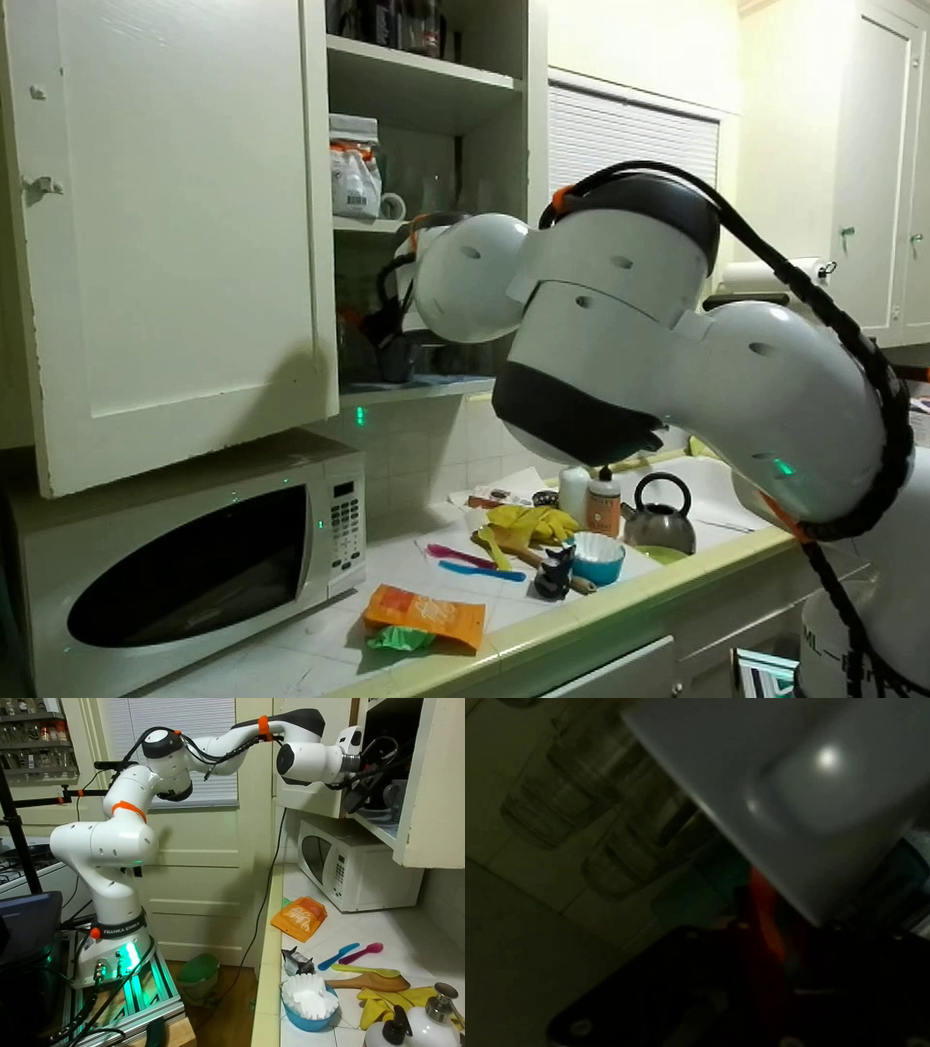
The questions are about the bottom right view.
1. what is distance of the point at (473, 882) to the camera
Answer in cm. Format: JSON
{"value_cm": 28.9}
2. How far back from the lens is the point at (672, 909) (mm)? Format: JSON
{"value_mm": 342}
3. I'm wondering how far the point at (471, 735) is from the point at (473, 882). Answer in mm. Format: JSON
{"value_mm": 114}
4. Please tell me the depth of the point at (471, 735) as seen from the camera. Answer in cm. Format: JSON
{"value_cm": 27.4}
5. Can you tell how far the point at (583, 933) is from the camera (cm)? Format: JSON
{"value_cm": 37.2}
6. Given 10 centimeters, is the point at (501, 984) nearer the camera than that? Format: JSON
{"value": false}
